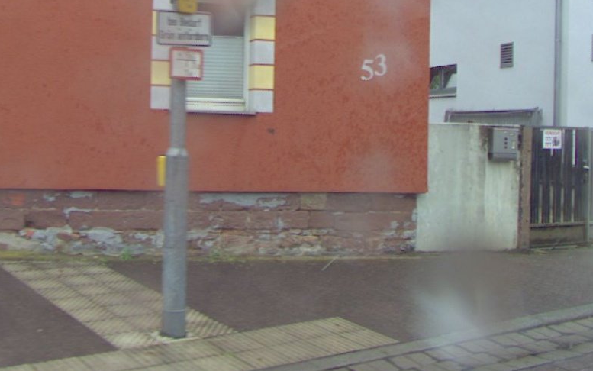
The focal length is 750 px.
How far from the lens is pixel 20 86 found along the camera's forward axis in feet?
22.1

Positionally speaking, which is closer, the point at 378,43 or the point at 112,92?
the point at 112,92

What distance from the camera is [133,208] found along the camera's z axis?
23.8 ft

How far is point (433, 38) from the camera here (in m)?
20.0

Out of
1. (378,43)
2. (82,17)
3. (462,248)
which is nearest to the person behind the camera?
(82,17)

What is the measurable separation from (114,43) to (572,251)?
5.44m

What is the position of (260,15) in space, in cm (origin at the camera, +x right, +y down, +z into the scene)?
(-35, -163, 749)

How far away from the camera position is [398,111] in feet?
26.5

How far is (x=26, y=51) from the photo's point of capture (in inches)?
265

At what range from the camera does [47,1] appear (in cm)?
677

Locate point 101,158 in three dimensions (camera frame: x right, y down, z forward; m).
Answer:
(-1.86, -0.24, 7.05)

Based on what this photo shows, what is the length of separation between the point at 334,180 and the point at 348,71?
3.58ft

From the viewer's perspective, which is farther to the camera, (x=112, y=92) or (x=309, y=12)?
(x=309, y=12)

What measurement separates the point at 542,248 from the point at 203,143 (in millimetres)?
4110

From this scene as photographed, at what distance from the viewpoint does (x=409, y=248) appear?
8.33m

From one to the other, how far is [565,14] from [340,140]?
9138 millimetres

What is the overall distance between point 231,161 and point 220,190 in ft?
0.99

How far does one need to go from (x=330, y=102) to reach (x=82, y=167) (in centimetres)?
261

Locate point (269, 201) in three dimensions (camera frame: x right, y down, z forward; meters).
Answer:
(-0.29, 0.15, 7.73)

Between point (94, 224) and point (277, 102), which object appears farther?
point (277, 102)

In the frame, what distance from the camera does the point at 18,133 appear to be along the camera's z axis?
267 inches

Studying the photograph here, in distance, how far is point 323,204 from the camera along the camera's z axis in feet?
26.0

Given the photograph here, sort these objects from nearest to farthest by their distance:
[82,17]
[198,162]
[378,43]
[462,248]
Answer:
[82,17] < [198,162] < [378,43] < [462,248]
